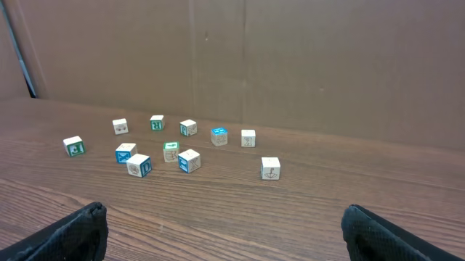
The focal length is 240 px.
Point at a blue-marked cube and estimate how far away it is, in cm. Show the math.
Pixel: (126, 151)
Endpoints: (115, 153), (136, 153)
Apparent size = 136 - 115 = 21 px
True size: about 3.9 cm
Depth = focal length * true size / apparent size = 240 * 3.9 / 21 = 44.6 cm
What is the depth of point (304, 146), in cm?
53.8
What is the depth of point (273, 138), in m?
0.58
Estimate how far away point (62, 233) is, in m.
0.07
